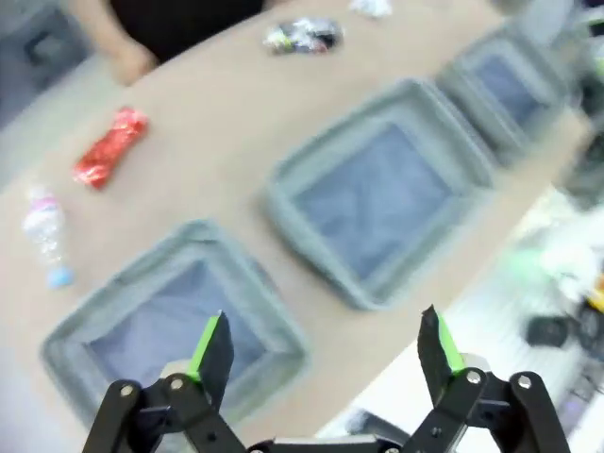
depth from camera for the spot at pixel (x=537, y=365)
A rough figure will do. The spot at pixel (x=537, y=365) sits about 652 mm away.
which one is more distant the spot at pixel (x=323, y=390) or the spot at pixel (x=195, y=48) I'd go with the spot at pixel (x=195, y=48).
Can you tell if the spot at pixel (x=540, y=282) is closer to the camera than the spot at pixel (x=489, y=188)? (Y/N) N
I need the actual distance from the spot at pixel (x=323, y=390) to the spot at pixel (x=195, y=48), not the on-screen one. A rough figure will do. Roughly 571 mm in a straight line.
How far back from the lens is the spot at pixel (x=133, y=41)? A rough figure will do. It's roughly 538 mm from the lens.
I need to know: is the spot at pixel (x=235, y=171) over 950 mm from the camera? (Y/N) N
